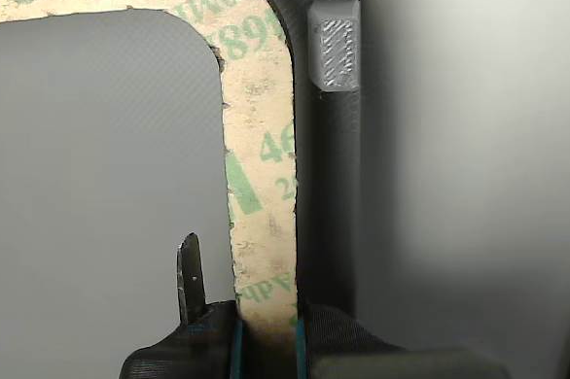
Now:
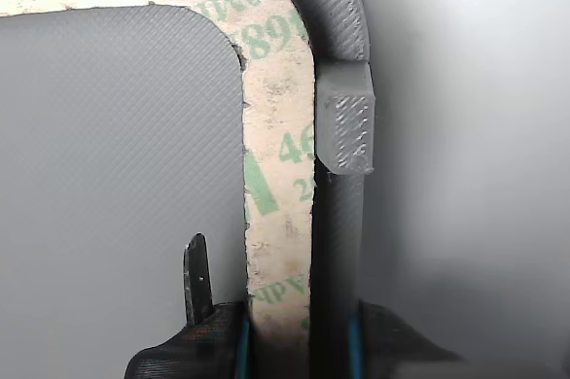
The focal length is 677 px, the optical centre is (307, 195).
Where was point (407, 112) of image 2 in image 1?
[406, 61]
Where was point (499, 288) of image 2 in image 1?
[504, 235]
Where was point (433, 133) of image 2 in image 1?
[432, 81]
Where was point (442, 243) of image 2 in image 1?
[445, 189]
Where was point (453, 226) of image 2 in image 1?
[456, 173]
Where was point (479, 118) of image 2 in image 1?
[476, 66]
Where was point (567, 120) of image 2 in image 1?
[562, 68]
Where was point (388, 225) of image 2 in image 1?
[393, 172]
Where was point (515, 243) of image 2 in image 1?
[517, 189]
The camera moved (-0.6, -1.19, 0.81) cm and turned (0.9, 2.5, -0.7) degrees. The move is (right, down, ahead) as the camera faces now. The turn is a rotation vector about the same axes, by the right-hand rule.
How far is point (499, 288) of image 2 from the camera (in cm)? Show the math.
Same point in image 1: (504, 235)
Lens distortion: too large to triangulate
Depth ≈ 19.3 cm
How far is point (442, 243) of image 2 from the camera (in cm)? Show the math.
Same point in image 1: (445, 189)
Lens distortion: small
With the camera's turn undone = (445, 189) rotated by (-0.9, -2.5, 0.7) degrees = (414, 201)
Disparity in y = 201 − 243 = -42 px
Pixels from centre = 201 − 195 = 6 px
Depth = (focal length × move down − pixels from centre × move ahead) / disparity = (677 × (-1.19) − 6 × 0.81) / (-42) = (-805.63 − 4.86) / (-42) = -810.49 / (-42) = 19.3 cm
